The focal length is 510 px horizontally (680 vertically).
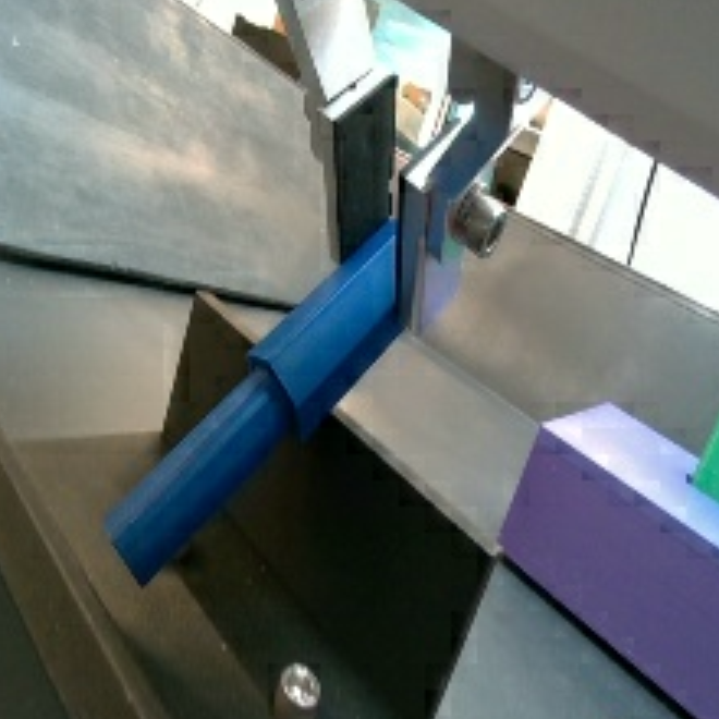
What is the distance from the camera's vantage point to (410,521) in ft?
0.42

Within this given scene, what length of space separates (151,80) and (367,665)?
14.29 inches

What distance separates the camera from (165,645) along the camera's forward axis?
0.12m

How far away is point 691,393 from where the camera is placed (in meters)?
0.46

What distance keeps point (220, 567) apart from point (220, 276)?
0.856 ft

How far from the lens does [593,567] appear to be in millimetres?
217

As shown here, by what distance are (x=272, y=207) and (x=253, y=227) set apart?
0.123 ft

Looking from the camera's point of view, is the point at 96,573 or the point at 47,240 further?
the point at 47,240

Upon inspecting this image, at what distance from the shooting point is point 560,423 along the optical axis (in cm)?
25.2

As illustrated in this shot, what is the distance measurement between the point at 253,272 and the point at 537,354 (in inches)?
11.82

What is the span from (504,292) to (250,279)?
289 millimetres

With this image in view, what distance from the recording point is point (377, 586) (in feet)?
0.43

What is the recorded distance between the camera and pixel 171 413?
0.602 ft

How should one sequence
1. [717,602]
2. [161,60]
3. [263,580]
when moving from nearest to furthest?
[263,580] < [717,602] < [161,60]

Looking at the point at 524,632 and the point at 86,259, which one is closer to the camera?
the point at 524,632

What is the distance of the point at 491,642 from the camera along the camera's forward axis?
186 mm

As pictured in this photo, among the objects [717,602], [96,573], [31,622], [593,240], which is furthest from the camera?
[593,240]

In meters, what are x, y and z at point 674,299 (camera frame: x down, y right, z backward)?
(-0.044, 0.304, -0.486)

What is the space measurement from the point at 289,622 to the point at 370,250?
0.266ft

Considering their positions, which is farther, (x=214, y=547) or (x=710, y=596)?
(x=710, y=596)

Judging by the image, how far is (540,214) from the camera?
59.0 centimetres

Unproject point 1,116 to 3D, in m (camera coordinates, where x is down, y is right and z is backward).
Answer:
(-0.100, -0.195, -0.279)

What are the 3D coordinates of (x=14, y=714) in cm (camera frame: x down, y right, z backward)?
(5.2, -6.7, -9.7)
